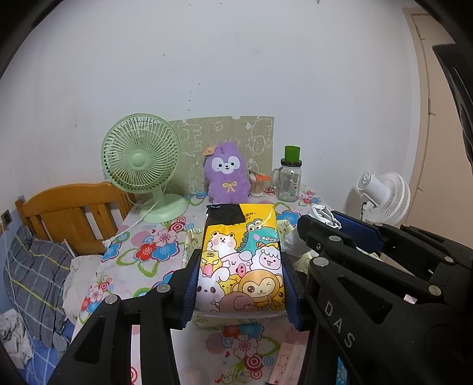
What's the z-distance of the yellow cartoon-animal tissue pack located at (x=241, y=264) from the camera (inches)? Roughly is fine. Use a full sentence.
Relative to the camera, the yellow cartoon-animal tissue pack located at (x=241, y=264) sits at a depth of 4 in.
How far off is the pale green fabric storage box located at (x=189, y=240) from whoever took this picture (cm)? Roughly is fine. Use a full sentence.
The pale green fabric storage box located at (x=189, y=240) is at a depth of 31 cm.
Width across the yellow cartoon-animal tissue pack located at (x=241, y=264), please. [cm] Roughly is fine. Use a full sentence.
The yellow cartoon-animal tissue pack located at (x=241, y=264) has a width of 5 cm.
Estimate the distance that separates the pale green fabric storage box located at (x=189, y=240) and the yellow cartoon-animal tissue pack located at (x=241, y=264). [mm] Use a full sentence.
Going straight from the pale green fabric storage box located at (x=189, y=240) to the yellow cartoon-animal tissue pack located at (x=241, y=264) covers 227 mm.
